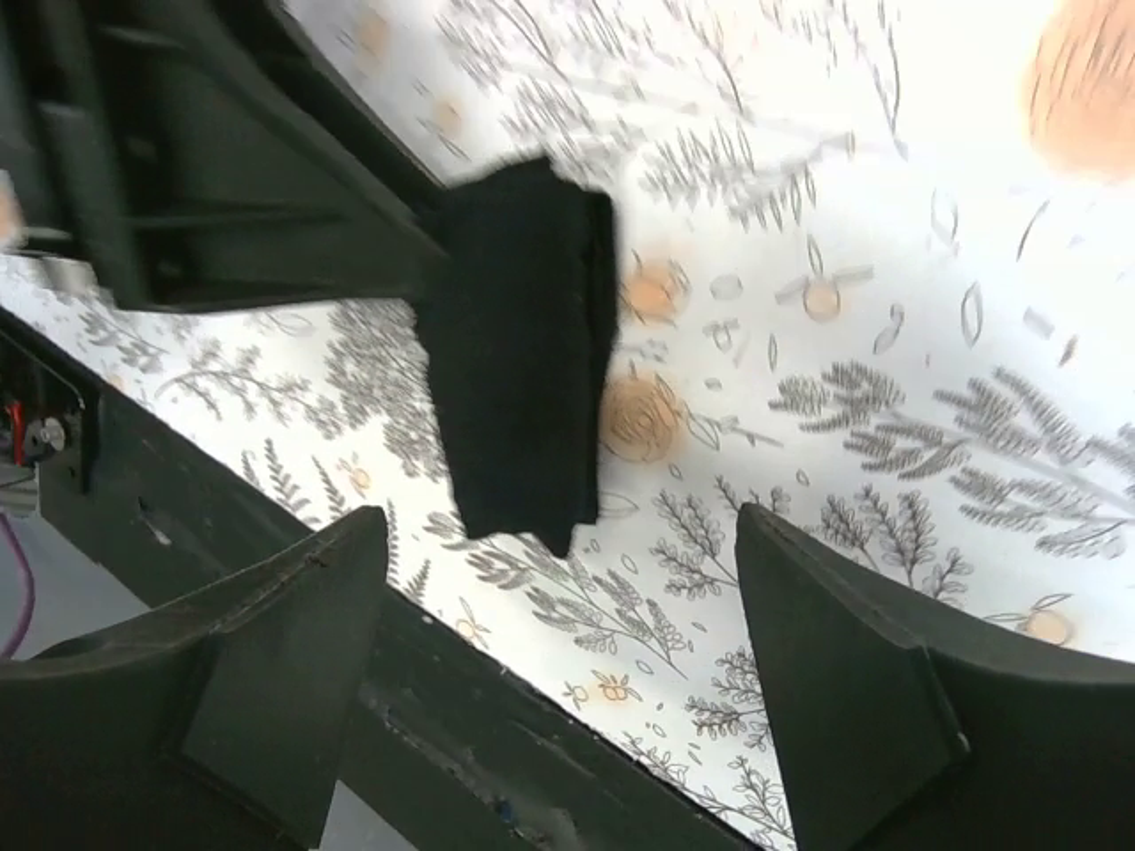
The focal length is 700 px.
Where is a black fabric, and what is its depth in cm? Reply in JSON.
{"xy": [518, 320], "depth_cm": 19.7}
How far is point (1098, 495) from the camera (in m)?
0.160
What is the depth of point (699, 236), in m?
0.192
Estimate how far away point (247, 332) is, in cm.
29.7
